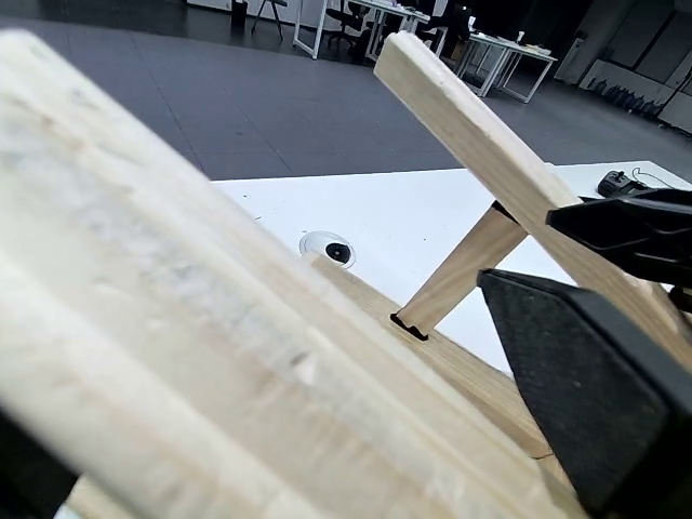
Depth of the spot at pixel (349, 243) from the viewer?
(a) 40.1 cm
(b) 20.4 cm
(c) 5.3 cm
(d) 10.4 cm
(a)
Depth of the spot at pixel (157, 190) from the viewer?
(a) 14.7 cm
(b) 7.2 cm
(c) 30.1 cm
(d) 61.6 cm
(b)
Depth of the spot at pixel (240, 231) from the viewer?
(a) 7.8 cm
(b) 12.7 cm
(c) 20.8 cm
(a)
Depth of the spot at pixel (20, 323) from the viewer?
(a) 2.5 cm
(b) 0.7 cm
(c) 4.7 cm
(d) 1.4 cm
(c)
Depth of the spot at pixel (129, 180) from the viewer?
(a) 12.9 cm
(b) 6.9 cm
(b)
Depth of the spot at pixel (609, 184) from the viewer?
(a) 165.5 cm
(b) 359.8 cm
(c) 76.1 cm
(c)
